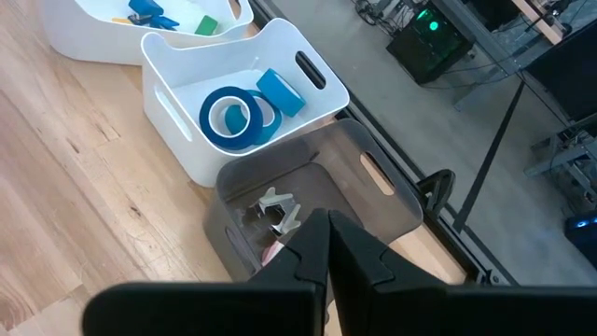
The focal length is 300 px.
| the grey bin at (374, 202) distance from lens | 14in |
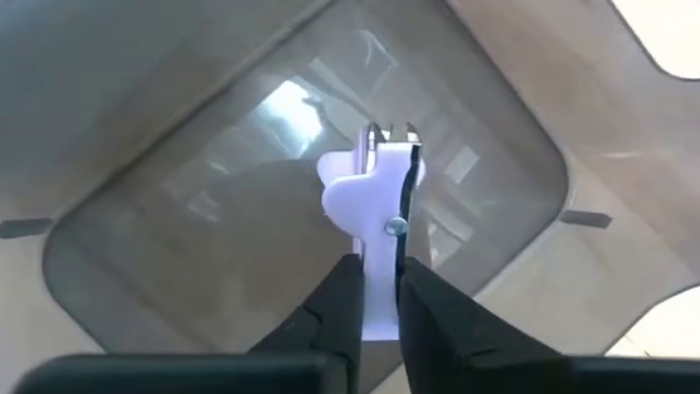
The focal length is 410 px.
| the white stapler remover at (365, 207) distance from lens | 4in |
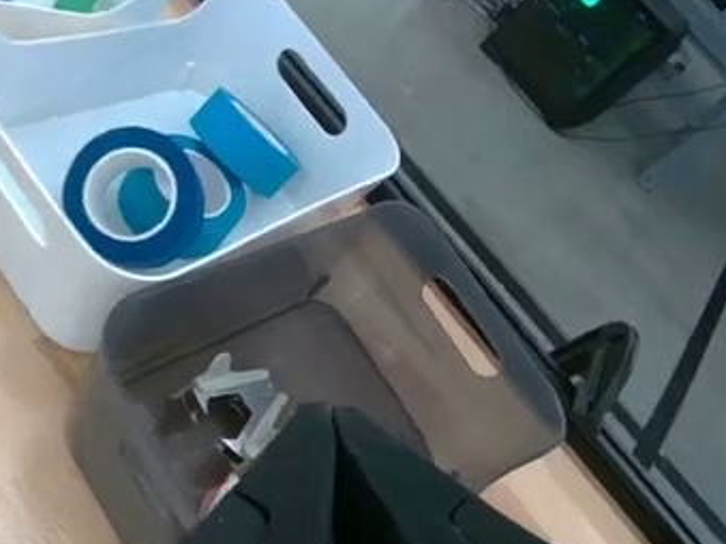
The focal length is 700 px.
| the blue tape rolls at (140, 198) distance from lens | 13in |
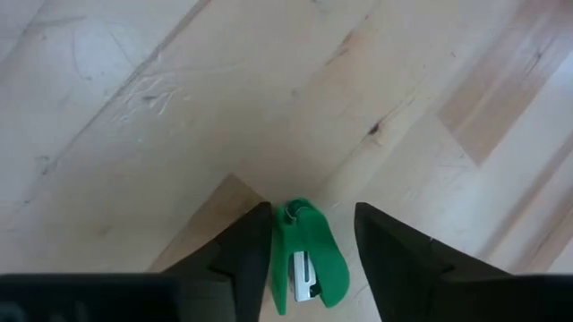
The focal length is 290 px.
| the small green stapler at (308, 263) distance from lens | 4in |
